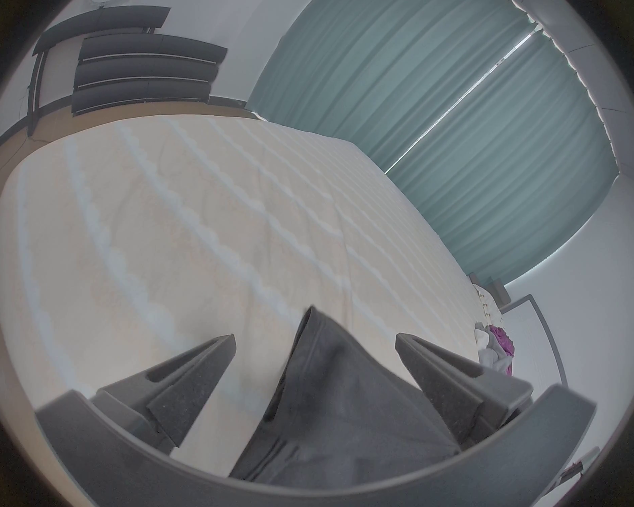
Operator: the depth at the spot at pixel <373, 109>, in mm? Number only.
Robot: 1136
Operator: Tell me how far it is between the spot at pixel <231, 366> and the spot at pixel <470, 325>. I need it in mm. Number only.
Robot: 803
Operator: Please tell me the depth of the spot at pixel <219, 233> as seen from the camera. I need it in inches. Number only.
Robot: 5.9
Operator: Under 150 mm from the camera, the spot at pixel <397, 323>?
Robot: no
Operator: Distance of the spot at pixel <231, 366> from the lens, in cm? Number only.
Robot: 10.0
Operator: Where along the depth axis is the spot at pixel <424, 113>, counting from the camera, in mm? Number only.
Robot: 980
